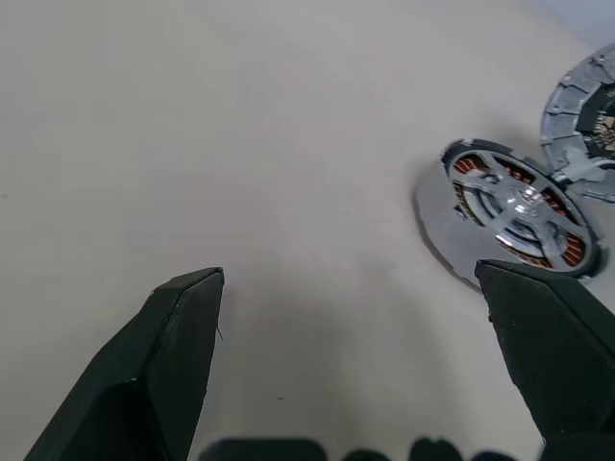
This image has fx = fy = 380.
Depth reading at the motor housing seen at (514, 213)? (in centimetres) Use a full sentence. The motor housing seen at (514, 213) appears at a camera distance of 17.1 cm.
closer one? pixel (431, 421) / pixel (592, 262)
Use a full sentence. Of pixel (431, 421) and pixel (592, 262), the one in front from the camera's view is pixel (431, 421).
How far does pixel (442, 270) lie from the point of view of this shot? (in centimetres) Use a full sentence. In camera coordinates, pixel (442, 270) has a depth of 16.4 cm.
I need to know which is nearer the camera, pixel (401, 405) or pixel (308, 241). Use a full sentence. Between pixel (308, 241) and pixel (401, 405), the nearer to the camera turns out to be pixel (401, 405).
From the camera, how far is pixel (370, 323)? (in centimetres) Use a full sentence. The camera sees pixel (370, 323) at a depth of 13.6 cm.
